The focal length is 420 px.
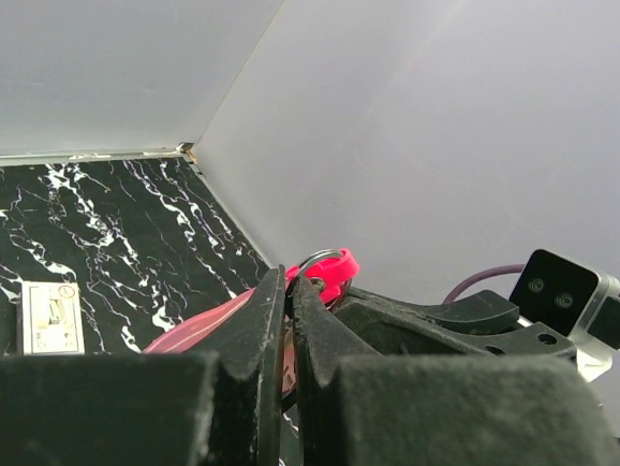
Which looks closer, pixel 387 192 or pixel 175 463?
pixel 175 463

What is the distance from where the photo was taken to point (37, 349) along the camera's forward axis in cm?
38.1

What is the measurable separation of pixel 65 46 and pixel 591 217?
0.68 metres

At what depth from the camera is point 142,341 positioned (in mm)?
490

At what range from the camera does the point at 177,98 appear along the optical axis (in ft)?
2.34

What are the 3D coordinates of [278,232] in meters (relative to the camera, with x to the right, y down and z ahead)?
(-0.058, -0.001, 0.763)

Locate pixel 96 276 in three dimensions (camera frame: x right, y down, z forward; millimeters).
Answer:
(-266, 54, 510)

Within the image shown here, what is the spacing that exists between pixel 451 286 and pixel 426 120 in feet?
0.78

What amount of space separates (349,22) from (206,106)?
0.996ft

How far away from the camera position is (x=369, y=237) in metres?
0.67

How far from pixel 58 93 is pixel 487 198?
23.44 inches

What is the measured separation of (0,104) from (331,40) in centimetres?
46.7

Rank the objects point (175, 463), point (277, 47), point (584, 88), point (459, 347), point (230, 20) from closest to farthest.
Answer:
point (175, 463), point (459, 347), point (584, 88), point (230, 20), point (277, 47)

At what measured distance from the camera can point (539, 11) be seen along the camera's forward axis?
50.5 centimetres

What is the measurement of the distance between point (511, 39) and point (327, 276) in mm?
513

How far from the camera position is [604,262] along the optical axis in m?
0.51

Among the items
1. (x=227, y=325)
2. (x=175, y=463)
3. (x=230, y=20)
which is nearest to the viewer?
(x=175, y=463)

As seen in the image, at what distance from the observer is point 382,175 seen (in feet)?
2.10

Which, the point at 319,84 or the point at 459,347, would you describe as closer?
the point at 459,347

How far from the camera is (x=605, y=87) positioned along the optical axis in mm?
483

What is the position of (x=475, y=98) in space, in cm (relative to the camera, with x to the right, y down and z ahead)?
(21.7, -17.7, 55.7)

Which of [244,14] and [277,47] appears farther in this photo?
[277,47]

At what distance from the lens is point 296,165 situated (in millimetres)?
721
